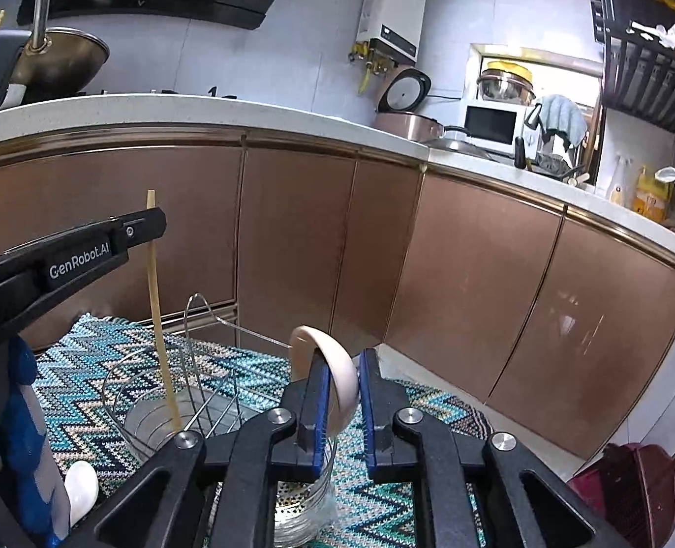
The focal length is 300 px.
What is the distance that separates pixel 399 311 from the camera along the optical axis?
104.3 centimetres

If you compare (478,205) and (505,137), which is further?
(505,137)

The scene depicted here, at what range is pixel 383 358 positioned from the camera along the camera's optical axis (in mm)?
1126

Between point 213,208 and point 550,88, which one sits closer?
point 213,208

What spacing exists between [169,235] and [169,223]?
2.0 cm

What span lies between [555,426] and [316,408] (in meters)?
0.989

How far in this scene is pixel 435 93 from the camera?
4.255 ft

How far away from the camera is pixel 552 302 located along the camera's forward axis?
0.664 meters

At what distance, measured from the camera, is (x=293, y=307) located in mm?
721

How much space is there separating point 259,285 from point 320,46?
1072 mm

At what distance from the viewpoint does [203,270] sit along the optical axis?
516mm

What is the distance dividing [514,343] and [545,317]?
125mm

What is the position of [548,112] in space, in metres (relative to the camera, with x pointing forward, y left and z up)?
(0.769, -0.742, 0.579)

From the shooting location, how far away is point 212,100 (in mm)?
394

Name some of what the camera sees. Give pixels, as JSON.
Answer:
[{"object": "chopstick", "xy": [157, 313]}, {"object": "beige spoon", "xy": [333, 366]}, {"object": "white spoon", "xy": [80, 488]}]

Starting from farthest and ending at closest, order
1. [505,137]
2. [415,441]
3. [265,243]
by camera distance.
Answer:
[505,137]
[265,243]
[415,441]

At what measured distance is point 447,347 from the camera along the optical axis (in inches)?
36.40

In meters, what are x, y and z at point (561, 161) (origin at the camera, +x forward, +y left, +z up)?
(0.903, -0.881, 0.452)
